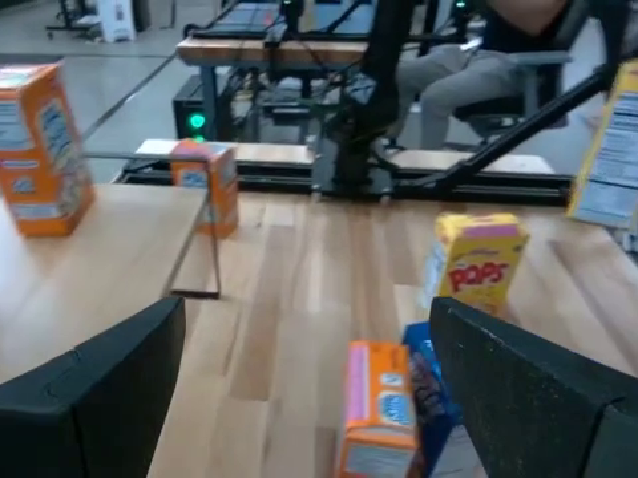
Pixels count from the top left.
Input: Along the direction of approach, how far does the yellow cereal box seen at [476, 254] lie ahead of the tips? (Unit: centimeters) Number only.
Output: 28.8
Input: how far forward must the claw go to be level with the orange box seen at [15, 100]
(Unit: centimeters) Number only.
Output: 20.6
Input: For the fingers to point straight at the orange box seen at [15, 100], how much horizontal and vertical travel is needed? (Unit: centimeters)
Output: left: 18.5, then up: 4.8
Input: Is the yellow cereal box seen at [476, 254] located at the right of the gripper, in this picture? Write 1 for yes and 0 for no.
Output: 1
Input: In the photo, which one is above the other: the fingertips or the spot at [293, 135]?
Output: the spot at [293, 135]
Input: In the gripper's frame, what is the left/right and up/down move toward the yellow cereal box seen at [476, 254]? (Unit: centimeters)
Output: right: 18.3, then down: 9.6
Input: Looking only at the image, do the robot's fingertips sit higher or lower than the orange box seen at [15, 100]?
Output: lower
